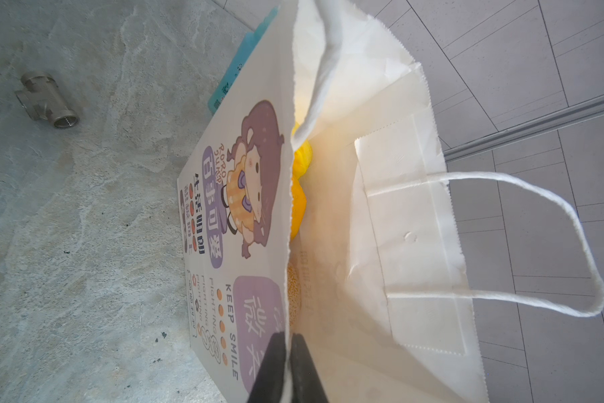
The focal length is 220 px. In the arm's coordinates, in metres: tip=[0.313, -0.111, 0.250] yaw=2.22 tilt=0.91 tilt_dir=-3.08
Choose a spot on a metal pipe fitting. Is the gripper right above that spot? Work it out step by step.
Metal pipe fitting: at (43, 101)
Going straight down, the gripper lands at: (252, 328)
Gap right in the image ≈ -0.143 m
Gap up in the image ≈ 0.184 m
Image right, in the arm's axes = (cos(yaw), sin(yaw)) = (cos(2.22), sin(2.22)) = (-0.605, 0.797)
Image up, in the arm's axes = (-sin(yaw), cos(yaw)) = (-0.797, -0.605)
Move = gap right × image right + gap up × image up = -0.143 × (-0.605, 0.797) + 0.184 × (-0.797, -0.605) = (-0.060, -0.225) m
Goal = tip + move = (0.313, -0.111) + (-0.060, -0.225) = (0.253, -0.336) m
Length of the move = √((-0.060)² + (-0.225)²) = 0.233 m
Lined up (within 0.02 m)? 0.233 ≥ 0.02, so no
